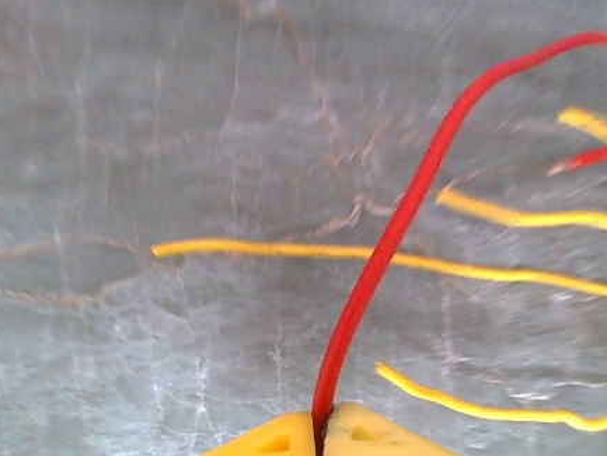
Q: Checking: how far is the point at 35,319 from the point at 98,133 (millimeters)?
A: About 57 millimeters
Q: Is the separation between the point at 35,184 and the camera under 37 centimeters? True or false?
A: True
